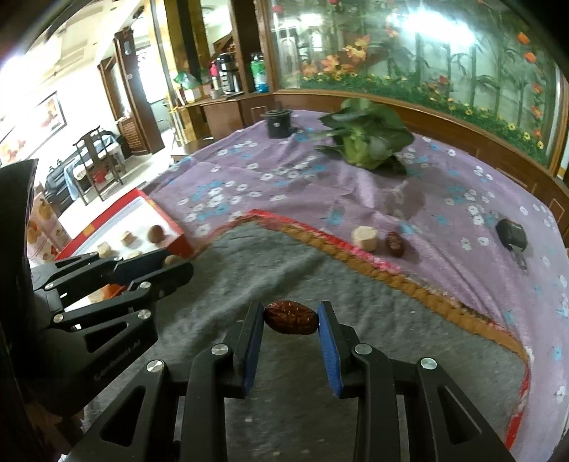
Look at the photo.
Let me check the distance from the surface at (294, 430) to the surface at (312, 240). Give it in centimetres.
Roughly 17 centimetres in a straight line.
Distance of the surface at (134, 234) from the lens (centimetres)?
Roughly 28 centimetres from the viewpoint.
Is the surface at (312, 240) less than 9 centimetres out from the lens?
No.
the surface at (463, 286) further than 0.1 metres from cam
Yes.
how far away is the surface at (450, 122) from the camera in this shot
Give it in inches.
It's 27 inches away.
